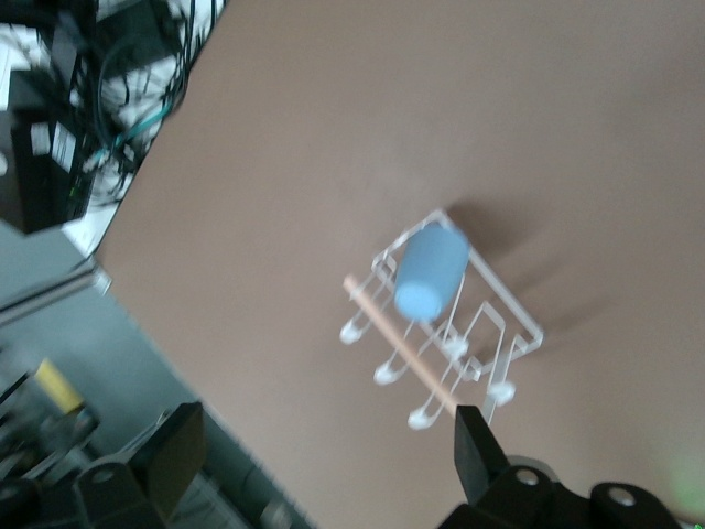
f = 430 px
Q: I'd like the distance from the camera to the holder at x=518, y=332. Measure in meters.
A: 0.597 m from the camera.
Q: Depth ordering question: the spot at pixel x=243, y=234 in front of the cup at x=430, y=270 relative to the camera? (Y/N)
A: N
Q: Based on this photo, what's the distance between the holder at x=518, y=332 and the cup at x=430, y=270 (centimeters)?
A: Somewhere around 22.1 cm.
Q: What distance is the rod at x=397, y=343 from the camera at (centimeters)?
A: Its depth is about 47.0 cm.
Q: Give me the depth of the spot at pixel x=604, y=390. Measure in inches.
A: Around 22.8 in.
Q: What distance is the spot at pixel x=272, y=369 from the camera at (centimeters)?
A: 85.3 cm from the camera.
